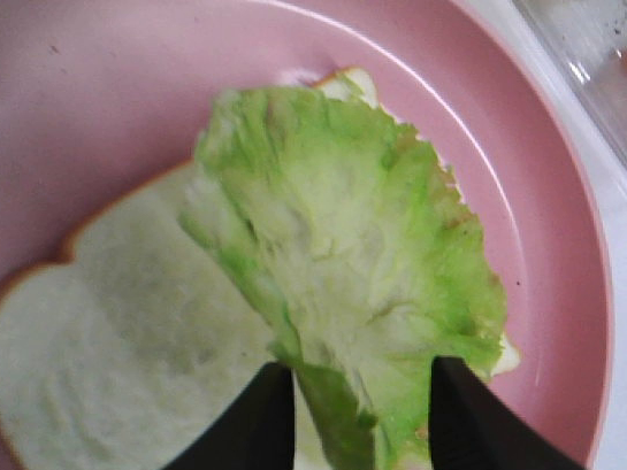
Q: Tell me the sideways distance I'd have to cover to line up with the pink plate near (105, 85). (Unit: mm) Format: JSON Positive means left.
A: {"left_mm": 67}
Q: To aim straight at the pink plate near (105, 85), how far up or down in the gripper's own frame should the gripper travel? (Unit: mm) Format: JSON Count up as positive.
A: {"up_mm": 59}
